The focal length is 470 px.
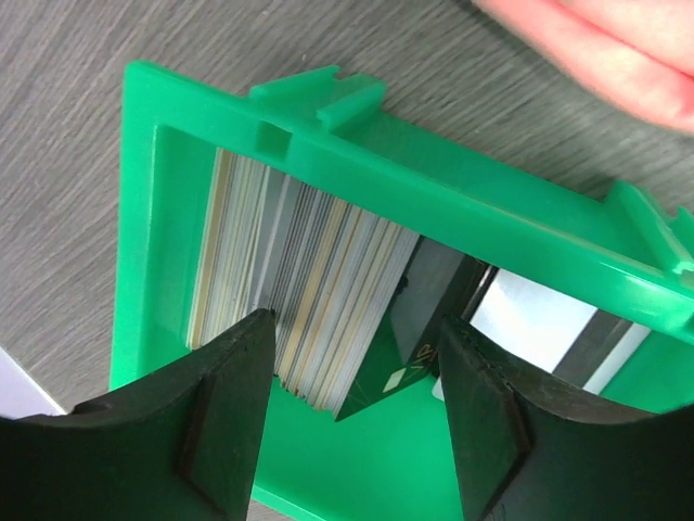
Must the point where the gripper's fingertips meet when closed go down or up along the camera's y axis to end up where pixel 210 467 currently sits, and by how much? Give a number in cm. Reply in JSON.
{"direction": "down", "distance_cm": 1.9}

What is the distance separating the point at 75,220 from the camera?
0.755ft

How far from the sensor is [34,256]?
0.822 ft

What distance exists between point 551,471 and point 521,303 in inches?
4.49

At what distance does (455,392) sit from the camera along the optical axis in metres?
0.115

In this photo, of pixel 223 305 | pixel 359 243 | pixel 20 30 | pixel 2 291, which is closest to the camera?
pixel 359 243

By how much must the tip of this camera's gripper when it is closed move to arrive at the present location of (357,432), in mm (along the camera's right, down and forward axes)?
(1, 44, 22)

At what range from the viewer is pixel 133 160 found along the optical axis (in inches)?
4.18

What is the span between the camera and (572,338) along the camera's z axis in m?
0.171

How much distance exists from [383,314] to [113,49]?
14.8cm

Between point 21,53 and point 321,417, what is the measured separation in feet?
0.631

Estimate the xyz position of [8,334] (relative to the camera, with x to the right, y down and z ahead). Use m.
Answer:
(-0.206, 0.045, 0.289)

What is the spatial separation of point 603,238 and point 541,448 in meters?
0.076

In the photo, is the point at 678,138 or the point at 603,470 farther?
the point at 678,138

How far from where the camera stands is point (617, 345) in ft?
0.551

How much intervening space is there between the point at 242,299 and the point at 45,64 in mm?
139

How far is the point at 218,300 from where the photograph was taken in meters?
0.151

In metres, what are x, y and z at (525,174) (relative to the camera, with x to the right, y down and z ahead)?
(0.059, -0.029, 0.153)

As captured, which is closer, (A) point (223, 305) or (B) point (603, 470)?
(B) point (603, 470)

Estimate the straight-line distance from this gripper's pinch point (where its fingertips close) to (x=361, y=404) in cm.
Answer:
4.2

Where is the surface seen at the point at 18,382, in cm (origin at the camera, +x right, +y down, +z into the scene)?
(-23.2, 8.6, 33.6)

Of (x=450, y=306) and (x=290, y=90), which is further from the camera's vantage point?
(x=450, y=306)

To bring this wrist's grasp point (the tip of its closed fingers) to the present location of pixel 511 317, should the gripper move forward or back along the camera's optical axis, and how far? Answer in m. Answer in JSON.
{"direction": "forward", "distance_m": 0.022}

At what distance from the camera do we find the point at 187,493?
0.075m

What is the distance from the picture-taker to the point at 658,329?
0.085 m

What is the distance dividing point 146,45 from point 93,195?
7.7 cm

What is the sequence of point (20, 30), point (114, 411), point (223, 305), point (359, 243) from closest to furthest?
1. point (114, 411)
2. point (359, 243)
3. point (223, 305)
4. point (20, 30)
